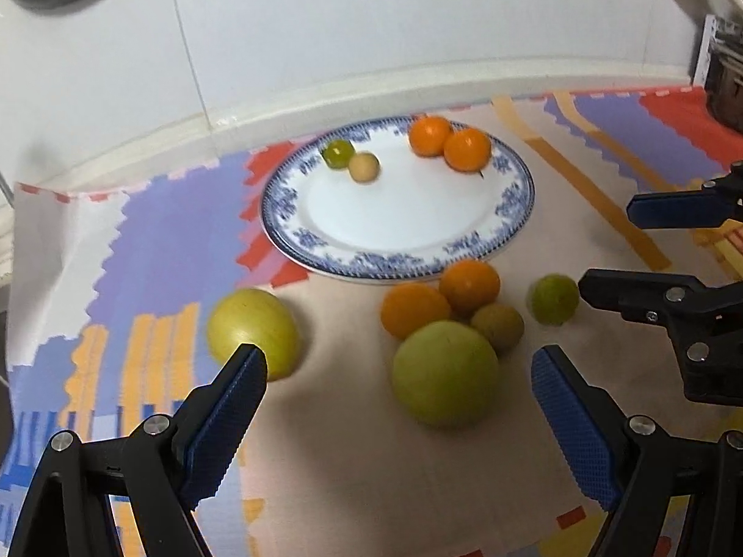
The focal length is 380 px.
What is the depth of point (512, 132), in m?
0.369
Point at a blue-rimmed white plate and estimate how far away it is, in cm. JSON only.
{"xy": [396, 253], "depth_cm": 24.5}
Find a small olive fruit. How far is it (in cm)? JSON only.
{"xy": [497, 327], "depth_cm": 18.2}
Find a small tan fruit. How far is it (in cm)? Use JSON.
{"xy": [364, 167], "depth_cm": 30.5}
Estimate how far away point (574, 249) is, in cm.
24.4
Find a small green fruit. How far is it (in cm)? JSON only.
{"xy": [338, 152], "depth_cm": 32.2}
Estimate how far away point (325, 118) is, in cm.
36.7
